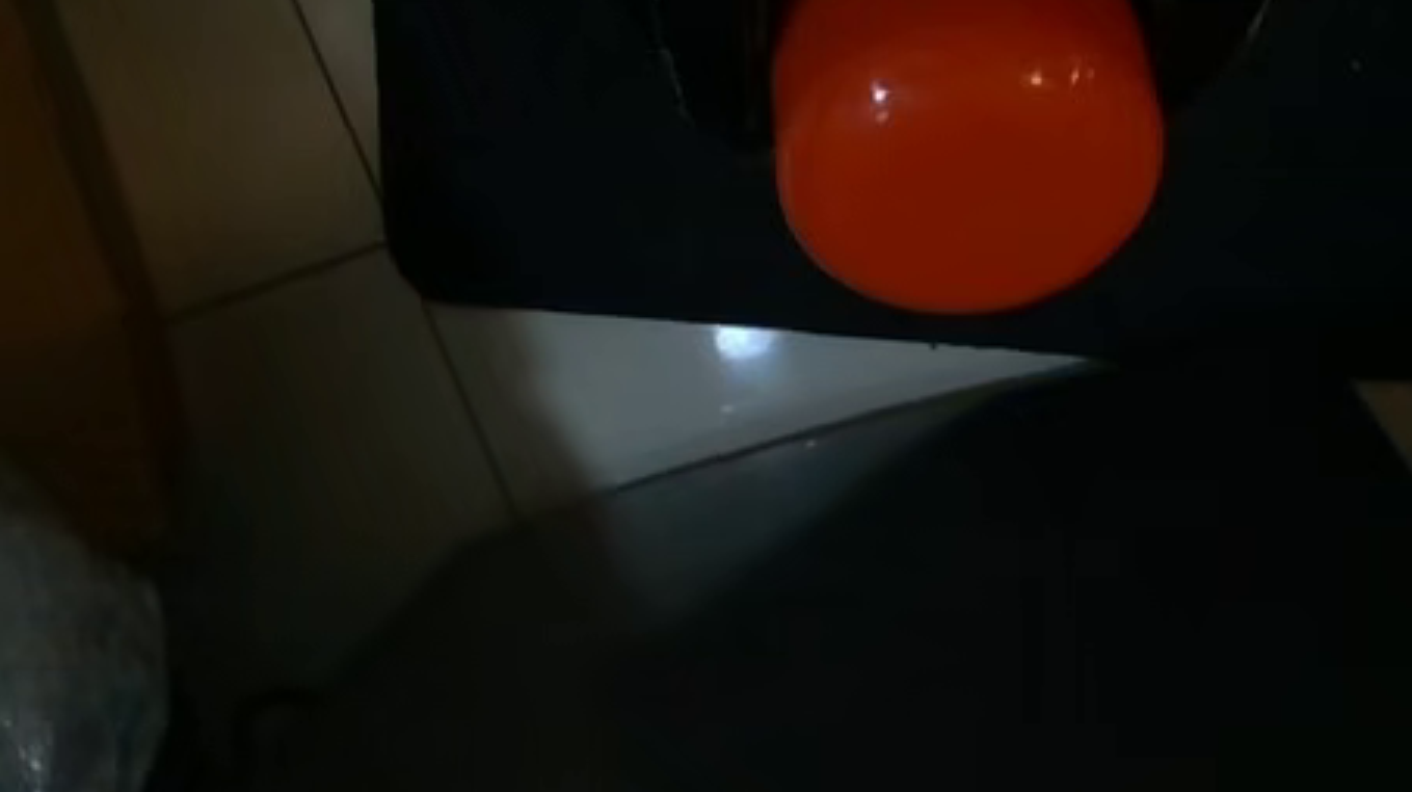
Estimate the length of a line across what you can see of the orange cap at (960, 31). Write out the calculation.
Real span ~ 2.1 cm
Edges: (780, 42), (1132, 21)
Span in the image = sqrt((1132 - 780)**2 + (42 - 21)**2) = 353 px
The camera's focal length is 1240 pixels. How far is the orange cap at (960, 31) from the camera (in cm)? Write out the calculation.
Distance = focal length * real span / span in the image = 1240 * 2.1 / 353 = 7.4 cm
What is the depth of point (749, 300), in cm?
76.0
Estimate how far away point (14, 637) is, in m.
0.529
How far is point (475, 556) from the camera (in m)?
0.819
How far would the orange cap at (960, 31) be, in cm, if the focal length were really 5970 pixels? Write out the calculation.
Distance = focal length * real span / span in the image = 5970 * 2.1 / 353 = 35.5 cm
